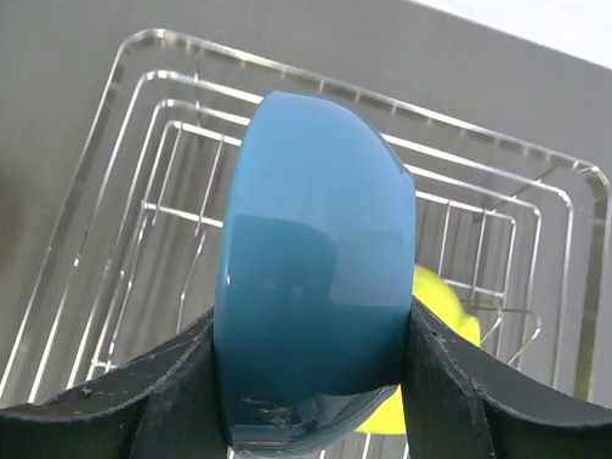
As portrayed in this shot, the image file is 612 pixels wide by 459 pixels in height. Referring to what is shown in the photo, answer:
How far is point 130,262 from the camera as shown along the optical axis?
1.142 ft

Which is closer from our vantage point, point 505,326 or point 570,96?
point 505,326

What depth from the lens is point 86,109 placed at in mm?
364

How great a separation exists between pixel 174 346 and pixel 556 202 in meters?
0.400

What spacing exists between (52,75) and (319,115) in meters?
0.321

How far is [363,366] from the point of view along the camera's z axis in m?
0.114

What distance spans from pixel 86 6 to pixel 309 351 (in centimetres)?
37.8

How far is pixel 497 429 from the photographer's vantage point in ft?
0.194

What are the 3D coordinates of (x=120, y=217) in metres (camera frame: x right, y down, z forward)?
(-0.134, -0.008, 0.353)

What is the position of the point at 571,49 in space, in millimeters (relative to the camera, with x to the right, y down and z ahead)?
(249, -170, 434)

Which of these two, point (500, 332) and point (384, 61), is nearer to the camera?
point (500, 332)

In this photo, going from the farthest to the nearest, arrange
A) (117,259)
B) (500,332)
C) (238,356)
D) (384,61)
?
(384,61), (500,332), (117,259), (238,356)

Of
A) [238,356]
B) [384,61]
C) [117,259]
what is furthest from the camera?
[384,61]

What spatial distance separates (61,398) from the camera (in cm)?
7.6

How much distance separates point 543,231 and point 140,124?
34.2 centimetres

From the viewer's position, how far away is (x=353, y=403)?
11.8 centimetres

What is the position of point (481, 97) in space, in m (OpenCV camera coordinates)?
(0.156, -0.117, 0.417)

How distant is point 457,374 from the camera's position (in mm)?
84

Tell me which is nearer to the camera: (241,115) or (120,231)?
(120,231)

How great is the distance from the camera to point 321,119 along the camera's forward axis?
121mm

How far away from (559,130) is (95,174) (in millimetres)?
395

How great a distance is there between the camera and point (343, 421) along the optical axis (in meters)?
0.121

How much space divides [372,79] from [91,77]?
0.221 metres
